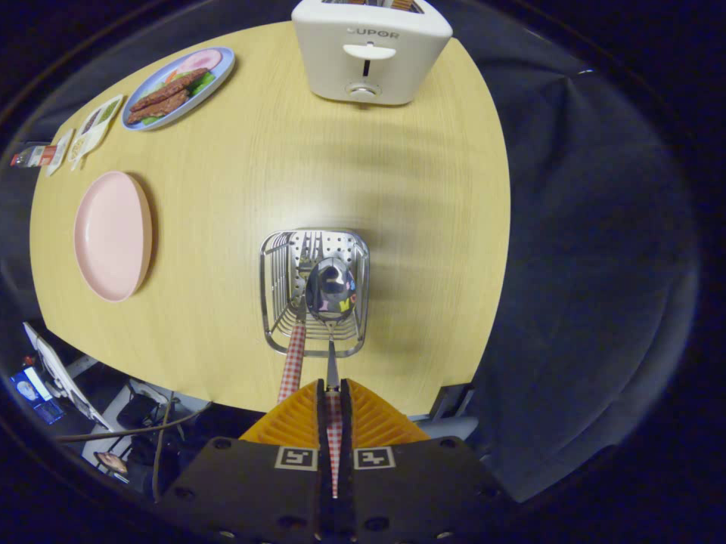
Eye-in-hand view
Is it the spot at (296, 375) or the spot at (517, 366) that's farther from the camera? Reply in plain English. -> My answer is the spot at (517, 366).
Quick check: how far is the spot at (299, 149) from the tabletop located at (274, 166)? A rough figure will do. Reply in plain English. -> About 4 cm apart.
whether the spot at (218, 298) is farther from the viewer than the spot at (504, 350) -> Nope
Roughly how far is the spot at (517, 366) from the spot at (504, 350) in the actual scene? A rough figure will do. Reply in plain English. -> Roughly 11 cm in a straight line.
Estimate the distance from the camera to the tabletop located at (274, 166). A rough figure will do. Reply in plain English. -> 24 cm, roughly.
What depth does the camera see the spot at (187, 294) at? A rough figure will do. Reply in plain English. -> 25 cm, roughly.
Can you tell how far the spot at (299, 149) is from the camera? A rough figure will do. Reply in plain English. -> The spot at (299, 149) sits about 24 cm away.
